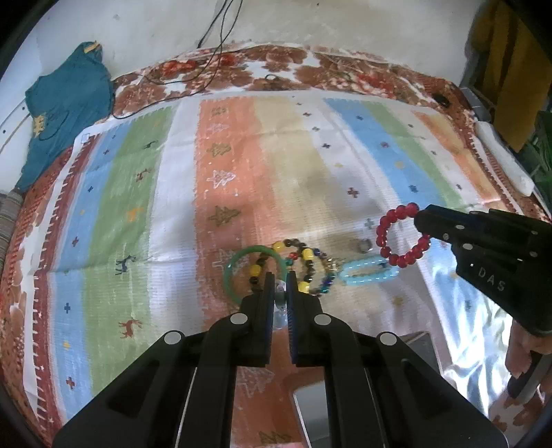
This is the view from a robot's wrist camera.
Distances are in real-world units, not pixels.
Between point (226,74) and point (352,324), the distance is 69 centimeters.
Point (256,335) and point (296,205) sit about 23 centimeters from each other.
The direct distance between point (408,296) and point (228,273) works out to 23 centimeters.
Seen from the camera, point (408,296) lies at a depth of 23 centimeters.
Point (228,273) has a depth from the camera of 24 centimeters.
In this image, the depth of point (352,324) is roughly 21 centimeters.
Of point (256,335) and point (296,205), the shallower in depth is point (256,335).
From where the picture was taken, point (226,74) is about 51 centimeters away.
